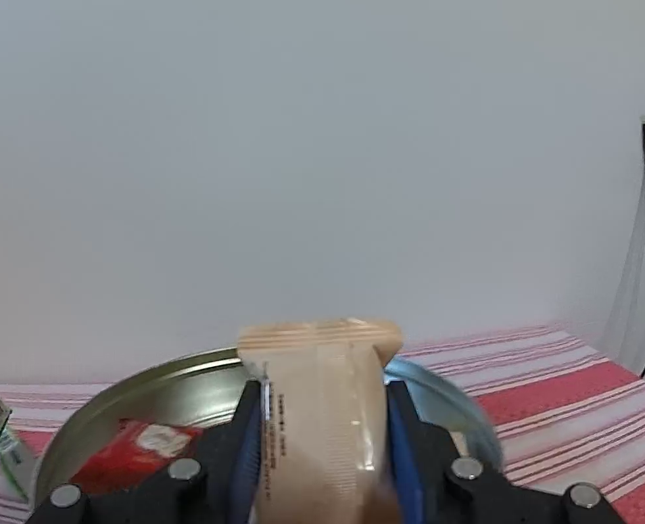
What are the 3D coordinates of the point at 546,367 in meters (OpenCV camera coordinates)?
(0.238, 0.110, 0.376)

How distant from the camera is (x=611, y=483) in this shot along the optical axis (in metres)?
0.201

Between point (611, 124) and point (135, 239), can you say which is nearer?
point (135, 239)

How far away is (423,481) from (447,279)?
0.404 metres

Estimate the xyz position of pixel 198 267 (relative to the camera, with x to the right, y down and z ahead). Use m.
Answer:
(-0.127, 0.005, 0.405)

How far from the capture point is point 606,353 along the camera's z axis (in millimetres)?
543

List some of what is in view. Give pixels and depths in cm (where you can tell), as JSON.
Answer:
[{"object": "tin", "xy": [124, 388]}, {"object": "beige snack packet", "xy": [325, 434], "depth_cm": 10.5}]

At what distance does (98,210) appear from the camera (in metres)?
0.373

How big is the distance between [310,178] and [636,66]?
0.556 metres

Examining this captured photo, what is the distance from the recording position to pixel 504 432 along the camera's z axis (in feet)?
0.936

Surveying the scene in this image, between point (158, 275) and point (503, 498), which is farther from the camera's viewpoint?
point (158, 275)

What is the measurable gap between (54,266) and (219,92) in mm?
257

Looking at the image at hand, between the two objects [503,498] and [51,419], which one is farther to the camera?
[51,419]

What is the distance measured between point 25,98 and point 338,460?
0.459 m

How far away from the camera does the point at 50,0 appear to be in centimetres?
30.1

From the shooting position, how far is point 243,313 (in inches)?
16.73

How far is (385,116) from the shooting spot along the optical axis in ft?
1.324

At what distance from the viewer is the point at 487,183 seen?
441 millimetres
